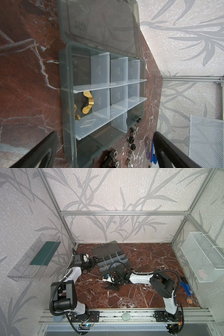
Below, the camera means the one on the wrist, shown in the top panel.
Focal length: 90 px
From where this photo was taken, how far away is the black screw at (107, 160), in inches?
11 in
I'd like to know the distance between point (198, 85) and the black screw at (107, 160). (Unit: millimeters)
854 mm
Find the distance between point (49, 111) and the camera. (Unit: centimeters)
15 cm
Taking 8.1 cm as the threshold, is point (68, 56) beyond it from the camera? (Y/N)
Y
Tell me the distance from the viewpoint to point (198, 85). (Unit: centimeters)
76 cm
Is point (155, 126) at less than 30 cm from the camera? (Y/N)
N
